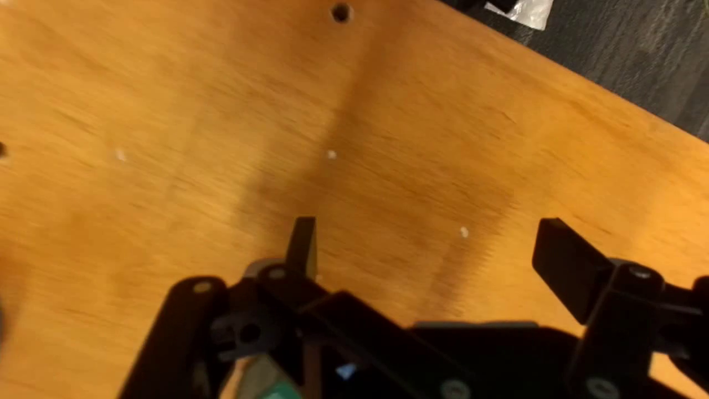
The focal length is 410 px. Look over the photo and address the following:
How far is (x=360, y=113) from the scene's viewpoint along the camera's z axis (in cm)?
21.6

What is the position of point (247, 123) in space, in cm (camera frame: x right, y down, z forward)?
(-5.7, -4.0, 21.1)

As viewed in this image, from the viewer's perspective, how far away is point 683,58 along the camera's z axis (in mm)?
1009

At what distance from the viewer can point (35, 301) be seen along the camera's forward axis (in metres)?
0.21

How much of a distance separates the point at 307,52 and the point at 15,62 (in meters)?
0.14

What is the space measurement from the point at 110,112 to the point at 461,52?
0.599 feet

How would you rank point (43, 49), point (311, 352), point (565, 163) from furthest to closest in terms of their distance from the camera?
1. point (565, 163)
2. point (43, 49)
3. point (311, 352)

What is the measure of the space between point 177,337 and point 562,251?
4.86 inches

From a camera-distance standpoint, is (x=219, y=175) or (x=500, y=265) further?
(x=500, y=265)

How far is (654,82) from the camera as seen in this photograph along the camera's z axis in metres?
1.01

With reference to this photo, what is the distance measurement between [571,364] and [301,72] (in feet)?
0.59

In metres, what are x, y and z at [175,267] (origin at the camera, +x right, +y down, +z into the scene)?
(-0.097, 0.036, 0.218)

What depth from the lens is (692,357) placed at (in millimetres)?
113

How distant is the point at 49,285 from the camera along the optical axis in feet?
0.70

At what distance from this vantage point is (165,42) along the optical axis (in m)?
0.20

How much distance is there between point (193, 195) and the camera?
214mm

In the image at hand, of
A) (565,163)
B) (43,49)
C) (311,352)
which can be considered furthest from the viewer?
(565,163)

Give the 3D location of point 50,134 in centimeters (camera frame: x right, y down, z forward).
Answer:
(-15.2, -3.3, 20.2)

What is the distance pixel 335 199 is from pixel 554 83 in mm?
137

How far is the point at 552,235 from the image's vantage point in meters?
0.15

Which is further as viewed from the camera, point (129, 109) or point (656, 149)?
point (656, 149)

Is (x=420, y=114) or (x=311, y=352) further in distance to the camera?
(x=420, y=114)

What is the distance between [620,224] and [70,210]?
0.31 meters
